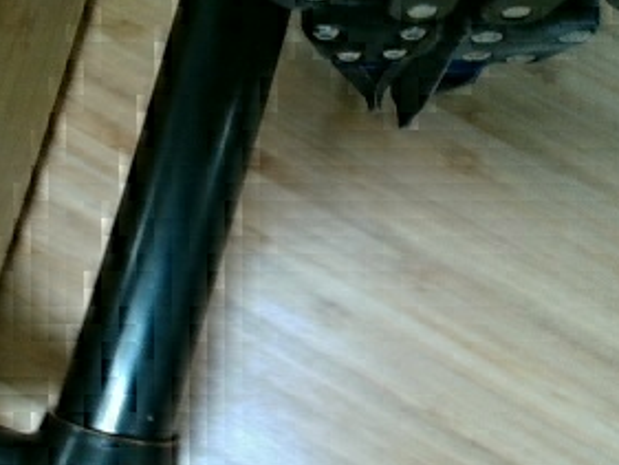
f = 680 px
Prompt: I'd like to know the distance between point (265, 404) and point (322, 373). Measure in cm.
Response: 1.8 centimeters.

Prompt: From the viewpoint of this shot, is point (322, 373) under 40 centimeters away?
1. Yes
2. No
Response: 1

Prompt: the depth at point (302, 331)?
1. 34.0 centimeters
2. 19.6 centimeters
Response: 2

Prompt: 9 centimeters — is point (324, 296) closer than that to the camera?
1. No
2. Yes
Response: 1

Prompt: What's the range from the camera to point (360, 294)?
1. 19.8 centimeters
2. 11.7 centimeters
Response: 1

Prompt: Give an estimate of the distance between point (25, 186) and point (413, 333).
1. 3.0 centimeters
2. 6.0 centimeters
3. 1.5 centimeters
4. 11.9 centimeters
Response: 4

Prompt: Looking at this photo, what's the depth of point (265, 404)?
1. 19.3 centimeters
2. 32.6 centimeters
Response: 1

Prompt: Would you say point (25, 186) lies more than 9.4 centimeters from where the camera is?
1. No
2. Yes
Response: 2

